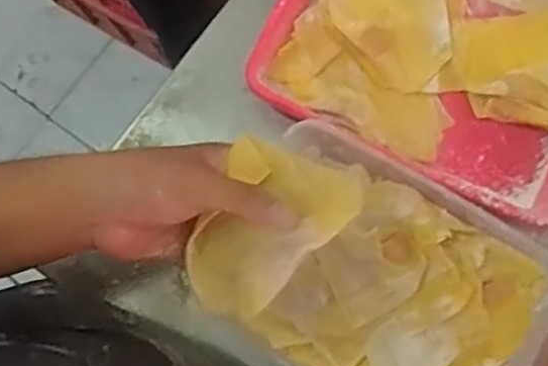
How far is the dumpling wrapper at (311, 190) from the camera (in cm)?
40.8
